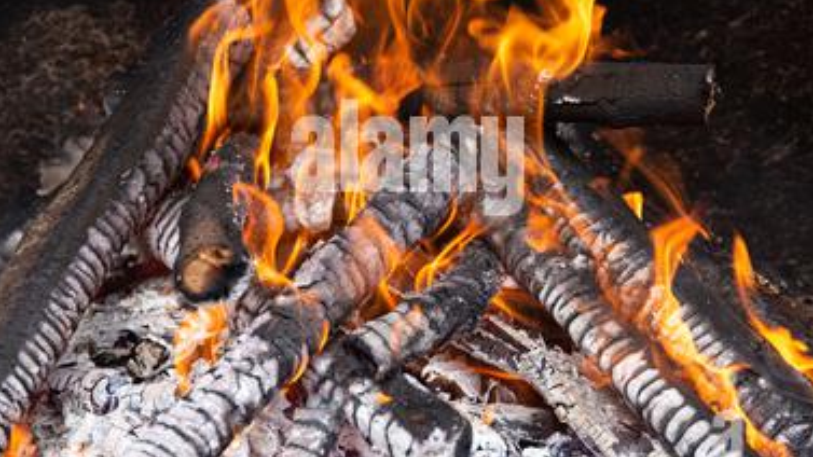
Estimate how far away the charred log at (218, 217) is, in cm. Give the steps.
Endpoints: (233, 133), (216, 299)
Real span ≈ 28.3 cm
Span in pixels = √((233 - 216)² + (299 - 133)²) = 167 px
Focal length ≈ 1310 px
Distance = focal length × real span / span in pixels = 1310 × 28.3 / 167 = 222.0 cm
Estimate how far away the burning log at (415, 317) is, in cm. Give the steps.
Endpoints: (363, 360), (498, 260)
Real span ≈ 27.9 cm
Span in pixels = √((498 - 363)² + (360 - 260)²) = 168 px
Distance = focal length × real span / span in pixels = 1310 × 27.9 / 168 = 217.6 cm
